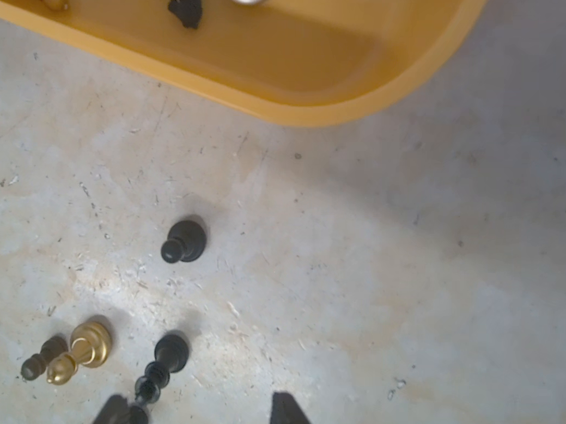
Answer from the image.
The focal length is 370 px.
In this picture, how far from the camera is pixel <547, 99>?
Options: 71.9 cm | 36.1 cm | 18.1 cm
18.1 cm
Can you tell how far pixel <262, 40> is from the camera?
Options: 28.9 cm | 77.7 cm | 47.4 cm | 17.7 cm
17.7 cm
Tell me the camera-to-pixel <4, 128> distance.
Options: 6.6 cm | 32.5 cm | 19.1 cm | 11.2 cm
19.1 cm
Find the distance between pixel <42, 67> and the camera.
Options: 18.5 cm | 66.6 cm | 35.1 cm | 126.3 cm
18.5 cm
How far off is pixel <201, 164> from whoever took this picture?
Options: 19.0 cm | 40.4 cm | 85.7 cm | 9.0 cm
19.0 cm
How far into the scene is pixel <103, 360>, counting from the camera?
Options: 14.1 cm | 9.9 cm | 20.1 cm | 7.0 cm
20.1 cm
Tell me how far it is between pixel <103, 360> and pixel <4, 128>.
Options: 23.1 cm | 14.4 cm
14.4 cm
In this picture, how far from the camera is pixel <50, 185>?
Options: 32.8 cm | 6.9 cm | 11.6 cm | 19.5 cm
19.5 cm
